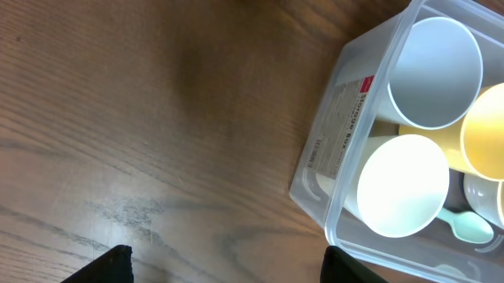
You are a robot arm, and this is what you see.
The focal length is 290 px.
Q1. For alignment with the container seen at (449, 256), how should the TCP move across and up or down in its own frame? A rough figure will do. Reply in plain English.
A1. Move 26cm to the right and 17cm down.

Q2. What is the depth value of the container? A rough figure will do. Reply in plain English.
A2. 33cm, roughly.

